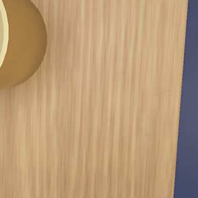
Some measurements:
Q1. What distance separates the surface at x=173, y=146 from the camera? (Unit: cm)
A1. 29.6 centimeters

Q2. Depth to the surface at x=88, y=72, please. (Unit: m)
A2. 0.295 meters

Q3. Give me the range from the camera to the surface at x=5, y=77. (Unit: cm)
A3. 22.8 centimeters

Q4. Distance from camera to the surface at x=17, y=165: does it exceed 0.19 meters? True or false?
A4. true

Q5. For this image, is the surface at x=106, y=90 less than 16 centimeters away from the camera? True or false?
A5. false

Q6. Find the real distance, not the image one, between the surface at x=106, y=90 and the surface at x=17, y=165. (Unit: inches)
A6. 4.3 inches

